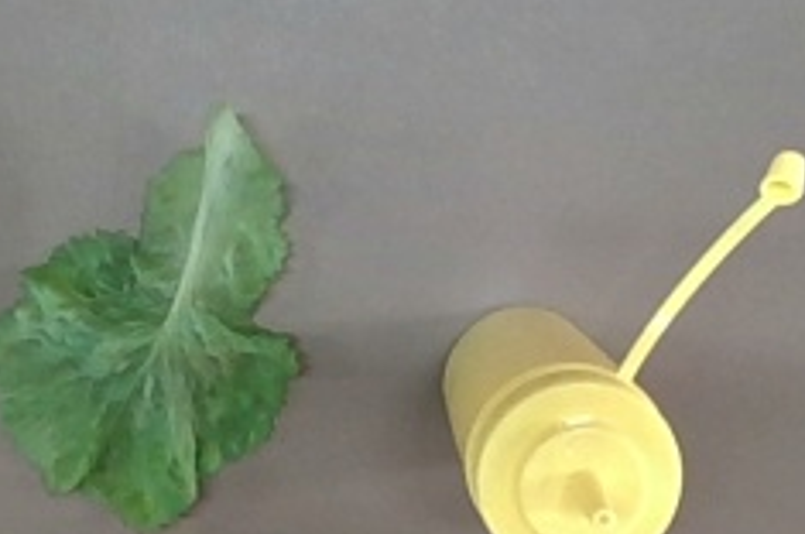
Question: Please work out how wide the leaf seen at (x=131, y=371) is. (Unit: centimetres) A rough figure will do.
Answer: 14 cm

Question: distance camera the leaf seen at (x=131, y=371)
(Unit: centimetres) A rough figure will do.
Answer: 54 cm

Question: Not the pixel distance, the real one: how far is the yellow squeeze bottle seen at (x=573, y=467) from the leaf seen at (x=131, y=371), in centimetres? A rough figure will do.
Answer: 22 cm

